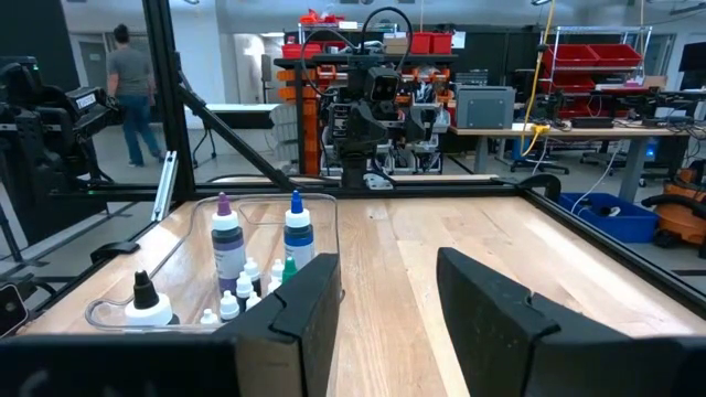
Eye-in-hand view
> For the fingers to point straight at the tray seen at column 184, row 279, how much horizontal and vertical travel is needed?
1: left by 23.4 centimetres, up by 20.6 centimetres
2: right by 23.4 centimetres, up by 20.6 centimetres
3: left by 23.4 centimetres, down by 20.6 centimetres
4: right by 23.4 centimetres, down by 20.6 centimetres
3
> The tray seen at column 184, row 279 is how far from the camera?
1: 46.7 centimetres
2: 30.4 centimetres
1
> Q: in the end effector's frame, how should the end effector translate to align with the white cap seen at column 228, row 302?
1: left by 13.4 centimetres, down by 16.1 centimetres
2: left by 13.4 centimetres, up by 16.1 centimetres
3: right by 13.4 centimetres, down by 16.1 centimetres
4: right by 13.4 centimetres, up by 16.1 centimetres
1
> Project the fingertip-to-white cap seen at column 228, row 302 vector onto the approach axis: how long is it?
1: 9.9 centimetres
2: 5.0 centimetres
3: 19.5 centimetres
3
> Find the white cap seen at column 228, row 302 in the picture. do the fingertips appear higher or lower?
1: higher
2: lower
1
